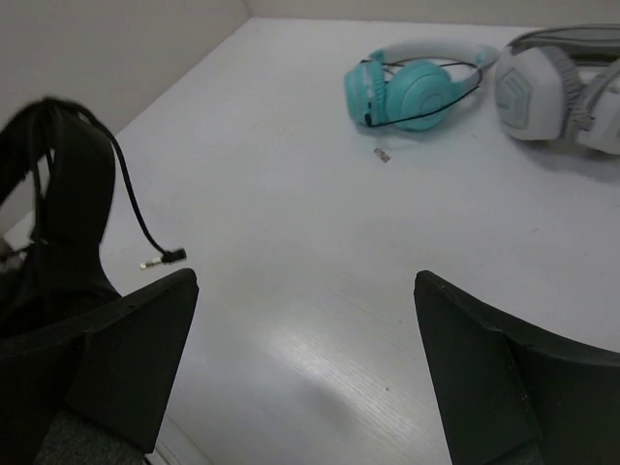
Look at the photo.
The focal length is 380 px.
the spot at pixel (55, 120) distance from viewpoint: 16.9 cm
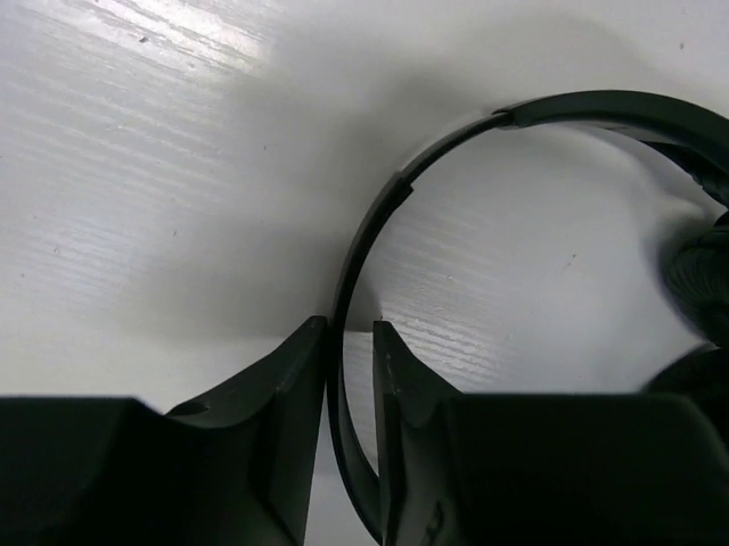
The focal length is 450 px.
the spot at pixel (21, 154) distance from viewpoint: 11.4 cm
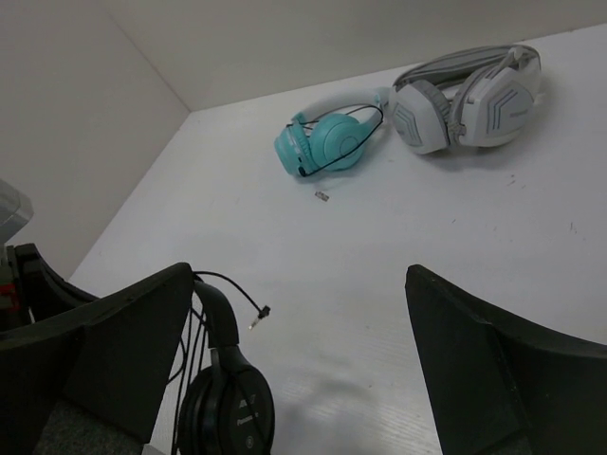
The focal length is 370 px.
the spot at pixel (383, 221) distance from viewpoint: 48.8 cm
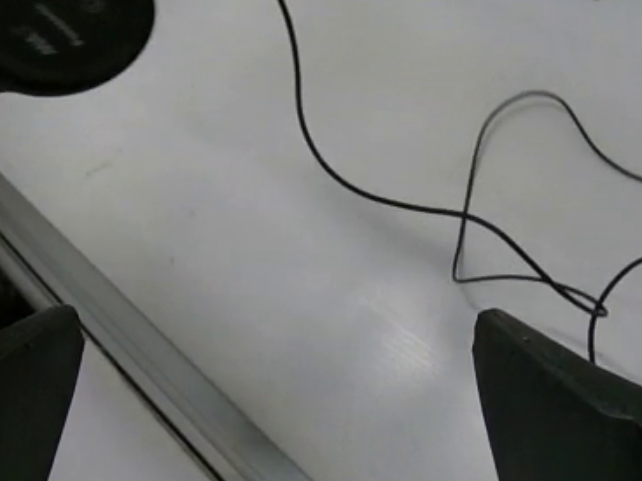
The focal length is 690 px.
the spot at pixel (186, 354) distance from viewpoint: 48.6 cm
